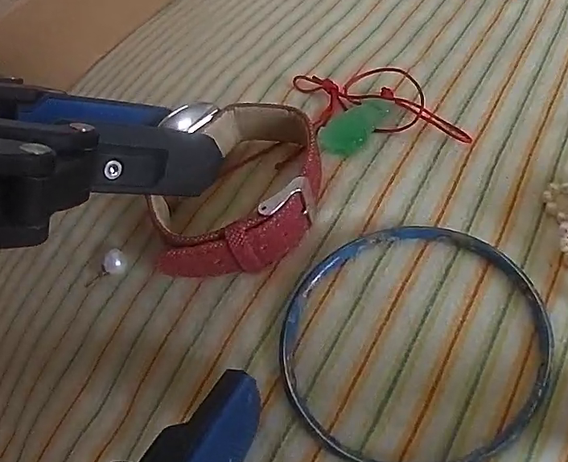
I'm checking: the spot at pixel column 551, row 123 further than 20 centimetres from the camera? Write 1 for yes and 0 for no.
0
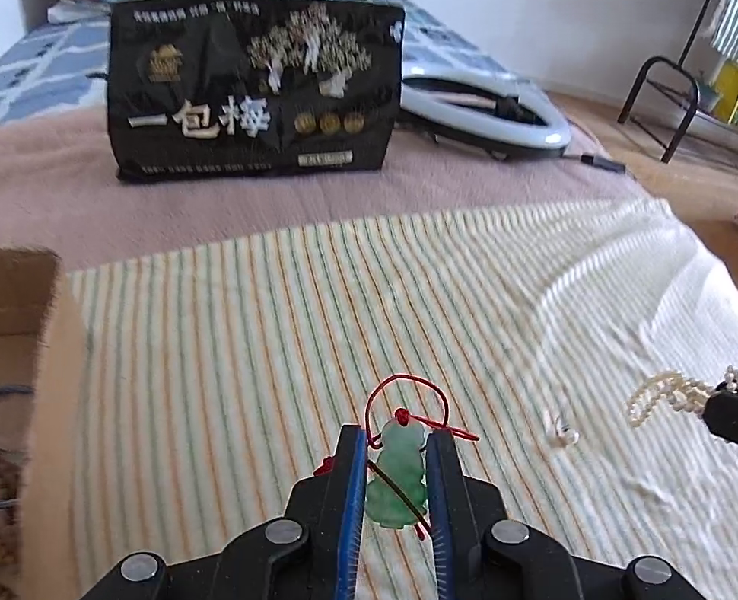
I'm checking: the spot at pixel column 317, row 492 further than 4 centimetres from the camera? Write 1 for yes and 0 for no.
1
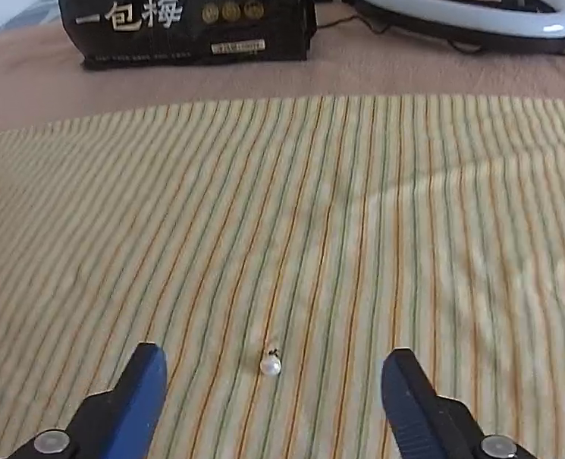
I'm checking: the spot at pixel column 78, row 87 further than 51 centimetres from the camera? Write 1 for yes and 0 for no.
0
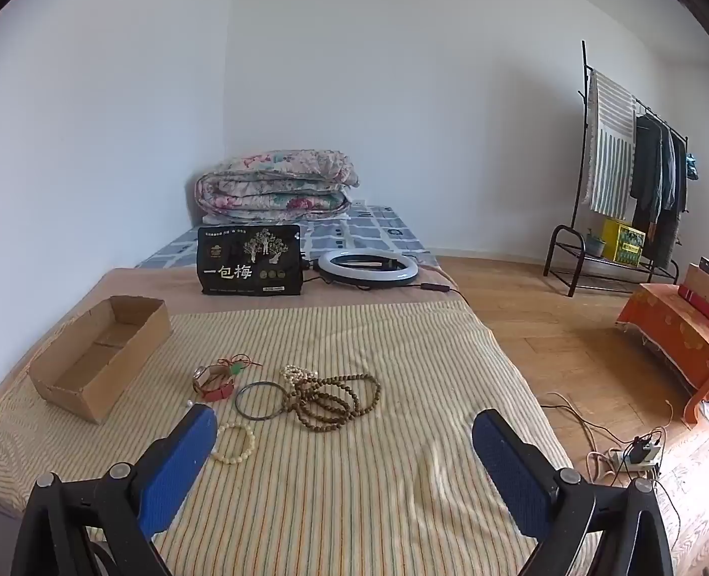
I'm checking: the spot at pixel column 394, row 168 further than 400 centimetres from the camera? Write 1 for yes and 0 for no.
0
